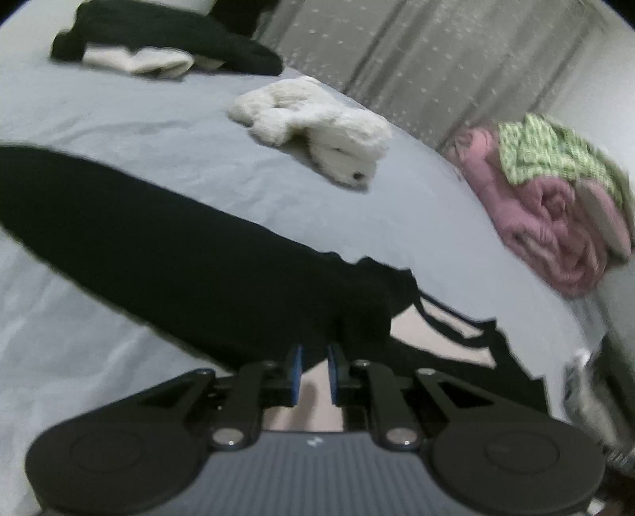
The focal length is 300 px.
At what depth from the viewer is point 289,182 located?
356 mm

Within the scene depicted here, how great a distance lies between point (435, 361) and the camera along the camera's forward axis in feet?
0.836

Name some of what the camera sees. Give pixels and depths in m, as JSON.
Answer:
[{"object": "pink quilt", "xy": [535, 222], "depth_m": 0.721}]

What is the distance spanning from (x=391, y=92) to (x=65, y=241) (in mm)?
2310

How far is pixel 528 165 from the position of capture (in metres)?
0.734

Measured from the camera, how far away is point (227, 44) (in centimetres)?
55.6

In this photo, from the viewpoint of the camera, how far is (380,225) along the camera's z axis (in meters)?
0.401

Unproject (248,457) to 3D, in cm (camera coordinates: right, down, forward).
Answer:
(-1.4, 3.7, 5.3)

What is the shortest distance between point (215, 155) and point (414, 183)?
48.3cm

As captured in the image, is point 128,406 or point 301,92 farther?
point 301,92

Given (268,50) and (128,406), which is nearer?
(128,406)

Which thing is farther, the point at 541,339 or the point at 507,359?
the point at 541,339

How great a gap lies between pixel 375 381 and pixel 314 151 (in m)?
0.398

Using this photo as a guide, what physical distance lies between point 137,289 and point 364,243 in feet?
0.838

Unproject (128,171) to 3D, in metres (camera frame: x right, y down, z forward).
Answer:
(-0.179, -0.105, 0.232)

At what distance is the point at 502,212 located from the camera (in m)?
0.791

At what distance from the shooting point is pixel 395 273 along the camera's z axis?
12.21 inches

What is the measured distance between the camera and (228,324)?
7.17 inches
